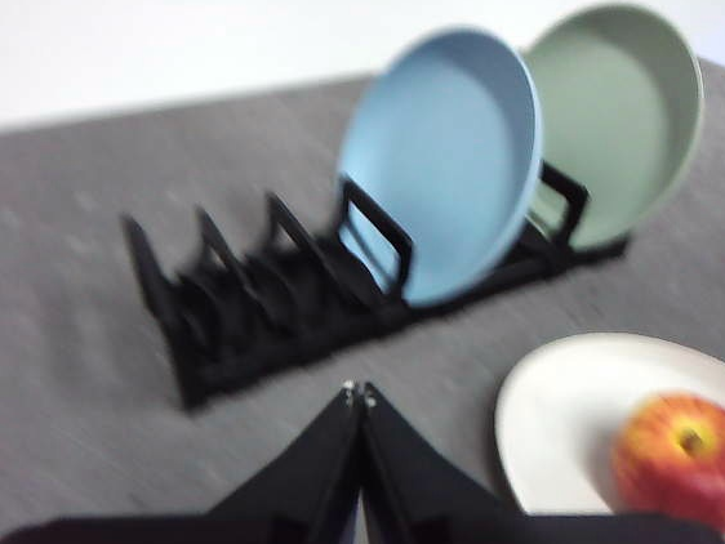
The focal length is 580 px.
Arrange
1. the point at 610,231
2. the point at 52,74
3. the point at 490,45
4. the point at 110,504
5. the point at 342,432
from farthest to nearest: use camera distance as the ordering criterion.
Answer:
1. the point at 52,74
2. the point at 610,231
3. the point at 490,45
4. the point at 110,504
5. the point at 342,432

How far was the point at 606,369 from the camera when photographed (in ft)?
1.340

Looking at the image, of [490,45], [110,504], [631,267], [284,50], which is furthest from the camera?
[284,50]

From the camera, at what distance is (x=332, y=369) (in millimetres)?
418

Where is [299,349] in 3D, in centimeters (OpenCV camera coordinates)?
(-4.4, 5.4, 40.6)

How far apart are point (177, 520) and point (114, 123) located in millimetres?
742

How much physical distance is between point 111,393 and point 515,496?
264 mm

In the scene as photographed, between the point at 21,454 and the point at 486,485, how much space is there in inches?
11.01

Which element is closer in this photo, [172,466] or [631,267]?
[172,466]

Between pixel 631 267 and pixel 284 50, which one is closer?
pixel 631 267

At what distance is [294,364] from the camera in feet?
1.347

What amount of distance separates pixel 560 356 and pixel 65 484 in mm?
323

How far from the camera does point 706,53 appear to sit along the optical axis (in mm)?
1030

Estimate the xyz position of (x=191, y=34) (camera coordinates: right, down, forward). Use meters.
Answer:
(-0.211, -0.295, 0.734)

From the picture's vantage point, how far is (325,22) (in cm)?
80.9

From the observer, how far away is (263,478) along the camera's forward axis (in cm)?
8.8

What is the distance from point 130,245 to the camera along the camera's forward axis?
1.313ft

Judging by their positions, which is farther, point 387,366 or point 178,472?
point 387,366

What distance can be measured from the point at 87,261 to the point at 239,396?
208mm

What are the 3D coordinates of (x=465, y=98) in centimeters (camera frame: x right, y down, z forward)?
(7.8, -13.3, 45.2)

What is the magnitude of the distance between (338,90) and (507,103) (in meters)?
0.459

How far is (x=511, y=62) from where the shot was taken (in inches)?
15.85

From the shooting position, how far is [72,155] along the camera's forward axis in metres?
0.643
